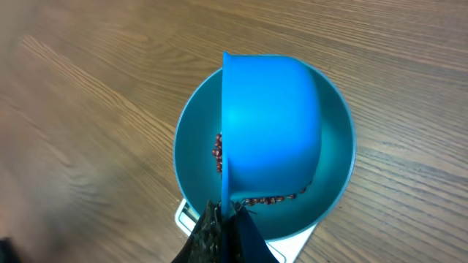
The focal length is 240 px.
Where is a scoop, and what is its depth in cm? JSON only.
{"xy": [270, 107], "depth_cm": 10.5}
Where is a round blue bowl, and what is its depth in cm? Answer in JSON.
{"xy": [283, 218], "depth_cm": 22.8}
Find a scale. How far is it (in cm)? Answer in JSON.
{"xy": [287, 248], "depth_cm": 25.3}
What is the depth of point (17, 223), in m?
0.474
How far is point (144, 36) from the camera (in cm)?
45.7
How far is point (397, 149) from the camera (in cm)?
25.3
